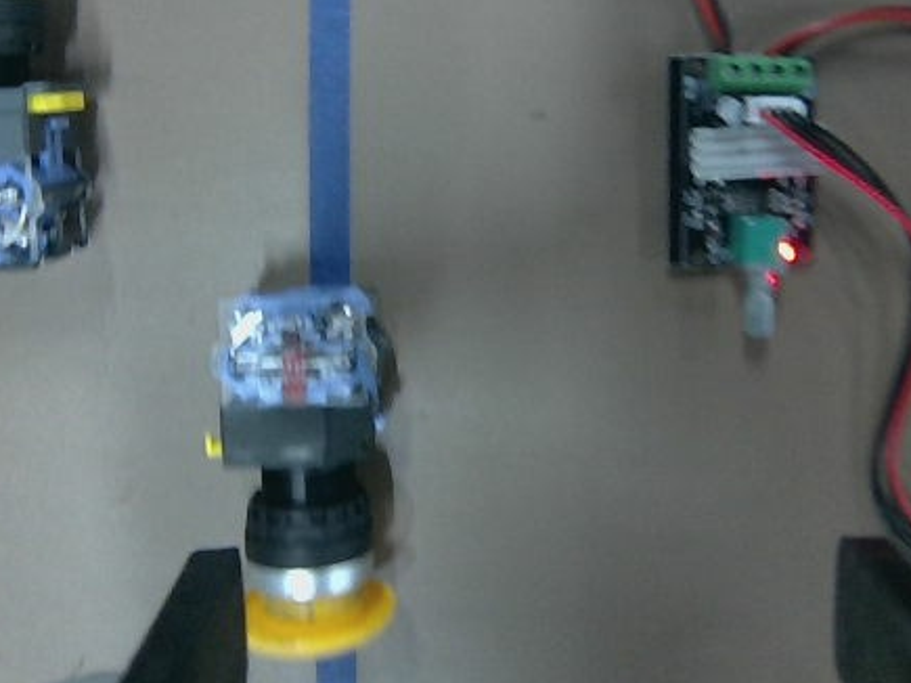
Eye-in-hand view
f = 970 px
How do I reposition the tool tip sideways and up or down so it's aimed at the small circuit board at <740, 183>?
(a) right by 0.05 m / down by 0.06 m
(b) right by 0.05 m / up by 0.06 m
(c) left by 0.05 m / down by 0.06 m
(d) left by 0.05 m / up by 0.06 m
b
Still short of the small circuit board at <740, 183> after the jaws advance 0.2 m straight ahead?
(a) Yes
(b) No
b
